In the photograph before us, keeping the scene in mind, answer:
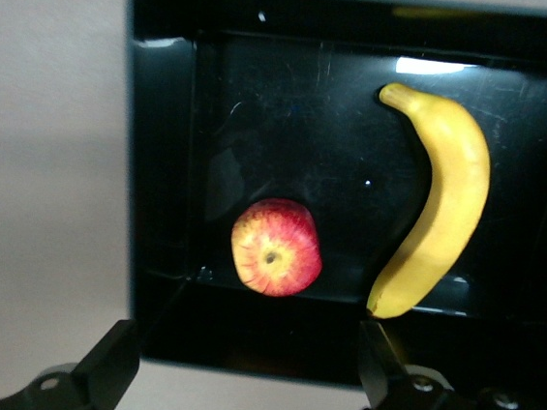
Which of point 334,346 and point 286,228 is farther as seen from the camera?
point 334,346

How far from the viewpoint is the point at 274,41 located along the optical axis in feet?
0.936

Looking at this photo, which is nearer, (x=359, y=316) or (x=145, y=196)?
(x=145, y=196)

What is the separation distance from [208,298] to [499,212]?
0.255 m

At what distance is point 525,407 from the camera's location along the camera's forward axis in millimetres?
94

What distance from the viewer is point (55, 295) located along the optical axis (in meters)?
0.368

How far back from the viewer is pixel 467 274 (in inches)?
12.70

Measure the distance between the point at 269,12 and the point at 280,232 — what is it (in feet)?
0.467

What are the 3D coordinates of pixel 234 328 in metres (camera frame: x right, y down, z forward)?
(-0.030, 0.097, 0.297)

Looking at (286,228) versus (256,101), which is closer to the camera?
(286,228)

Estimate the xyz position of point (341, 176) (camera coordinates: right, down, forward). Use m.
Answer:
(0.056, -0.024, 0.310)

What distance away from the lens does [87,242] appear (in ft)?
1.145

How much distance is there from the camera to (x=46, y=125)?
1.052ft

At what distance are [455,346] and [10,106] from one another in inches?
16.50

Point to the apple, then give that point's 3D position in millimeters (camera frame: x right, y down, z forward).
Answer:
(277, 247), at (3, 29, 263)

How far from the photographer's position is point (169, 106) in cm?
26.1

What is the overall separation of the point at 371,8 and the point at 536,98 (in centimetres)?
17.0

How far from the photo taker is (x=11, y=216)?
1.142 ft
